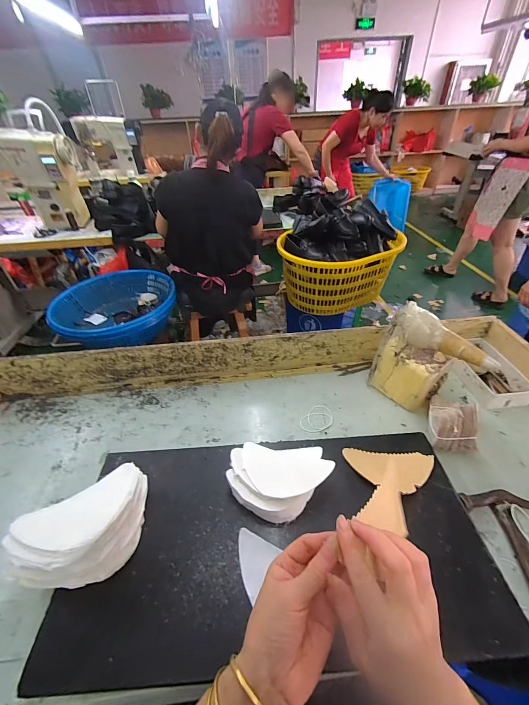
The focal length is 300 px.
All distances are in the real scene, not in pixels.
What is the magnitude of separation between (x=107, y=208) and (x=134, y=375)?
123.0 cm

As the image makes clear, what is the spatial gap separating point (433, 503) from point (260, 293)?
2.151 m

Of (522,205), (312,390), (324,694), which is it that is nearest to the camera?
(324,694)

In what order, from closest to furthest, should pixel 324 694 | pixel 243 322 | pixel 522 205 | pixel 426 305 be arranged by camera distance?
pixel 324 694, pixel 243 322, pixel 522 205, pixel 426 305

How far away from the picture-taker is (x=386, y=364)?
2.070 ft

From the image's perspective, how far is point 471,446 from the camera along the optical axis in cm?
51.7

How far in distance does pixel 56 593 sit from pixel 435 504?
0.549 meters

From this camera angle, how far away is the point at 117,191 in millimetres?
1474

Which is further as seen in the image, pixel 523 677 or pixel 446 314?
pixel 446 314

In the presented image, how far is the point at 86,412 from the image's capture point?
2.183ft

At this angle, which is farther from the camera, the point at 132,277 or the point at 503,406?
the point at 132,277

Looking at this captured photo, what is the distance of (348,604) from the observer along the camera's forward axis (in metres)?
0.232

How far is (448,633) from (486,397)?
449mm

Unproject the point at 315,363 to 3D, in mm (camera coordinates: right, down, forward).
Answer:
(130, 27, 753)

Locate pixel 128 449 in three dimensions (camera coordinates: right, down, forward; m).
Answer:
(-0.273, 0.194, 0.595)

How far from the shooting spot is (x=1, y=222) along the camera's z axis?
4.936 ft

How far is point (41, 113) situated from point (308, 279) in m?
1.415

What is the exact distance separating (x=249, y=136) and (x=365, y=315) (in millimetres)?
1465

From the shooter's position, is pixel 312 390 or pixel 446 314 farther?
pixel 446 314

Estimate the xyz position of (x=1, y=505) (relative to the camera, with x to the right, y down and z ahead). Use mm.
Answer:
(-457, 266, 516)

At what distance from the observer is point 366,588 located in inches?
9.07

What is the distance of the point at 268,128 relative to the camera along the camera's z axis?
1.986m

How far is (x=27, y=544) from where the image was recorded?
0.361m
